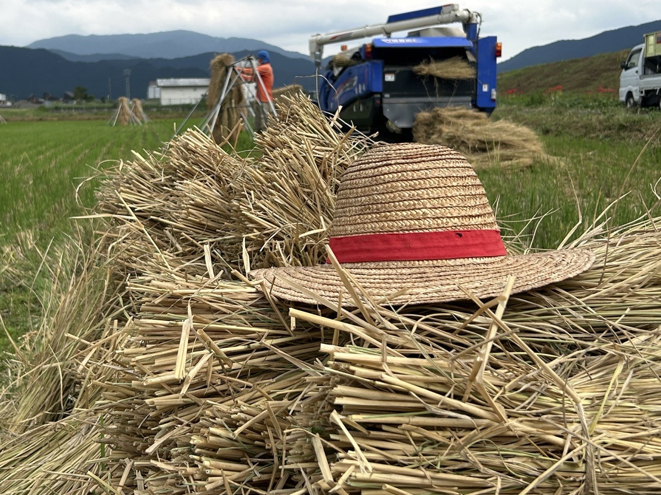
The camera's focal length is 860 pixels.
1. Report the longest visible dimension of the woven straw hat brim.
33.2 centimetres
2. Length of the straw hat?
34.8 centimetres
